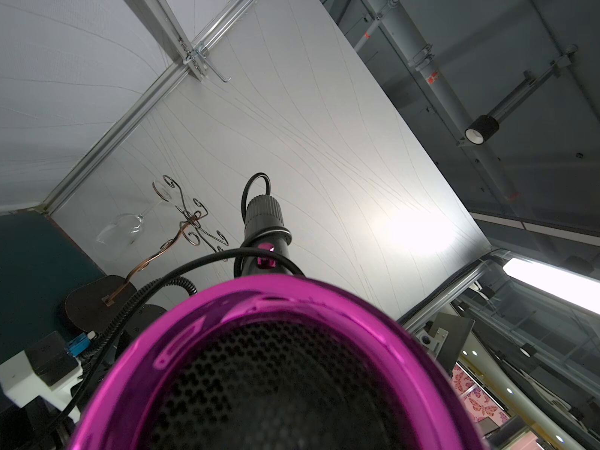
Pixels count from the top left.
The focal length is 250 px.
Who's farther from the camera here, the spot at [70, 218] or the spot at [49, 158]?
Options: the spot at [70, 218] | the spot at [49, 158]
the spot at [70, 218]
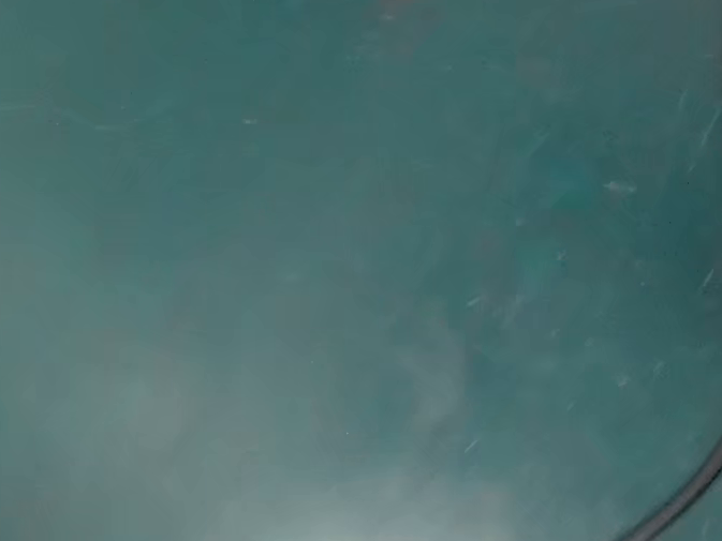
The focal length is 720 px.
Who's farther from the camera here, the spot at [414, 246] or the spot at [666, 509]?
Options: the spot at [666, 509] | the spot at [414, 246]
the spot at [414, 246]
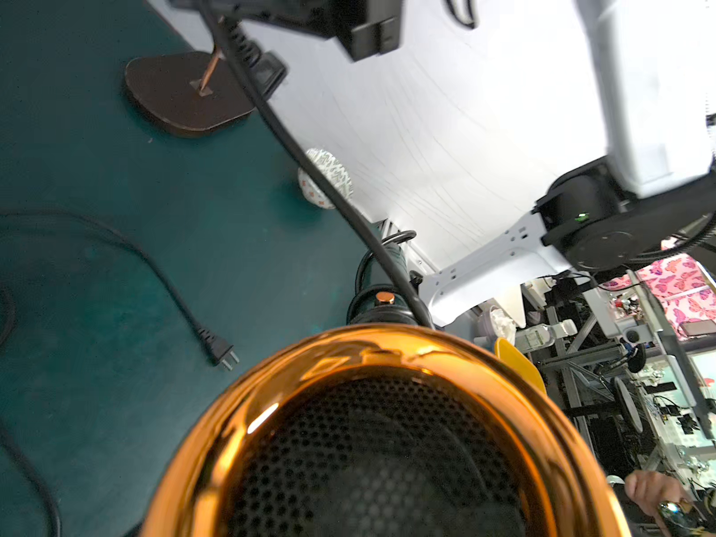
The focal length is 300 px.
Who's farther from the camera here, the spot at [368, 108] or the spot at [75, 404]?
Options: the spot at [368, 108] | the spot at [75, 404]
the spot at [368, 108]
